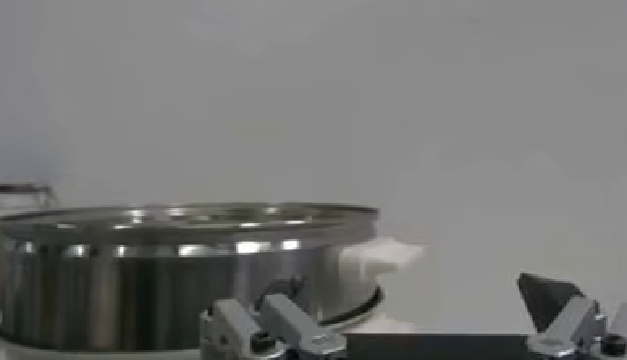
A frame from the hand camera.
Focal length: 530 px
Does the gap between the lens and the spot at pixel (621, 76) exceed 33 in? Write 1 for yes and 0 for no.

0

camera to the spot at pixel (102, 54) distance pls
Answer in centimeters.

100.0 cm

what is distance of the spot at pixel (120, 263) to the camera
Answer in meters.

0.336 m

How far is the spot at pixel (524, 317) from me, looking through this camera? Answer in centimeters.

68.2 cm

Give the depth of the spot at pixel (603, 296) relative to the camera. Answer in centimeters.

64.2 cm

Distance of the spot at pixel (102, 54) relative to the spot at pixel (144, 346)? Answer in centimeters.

79.0 cm

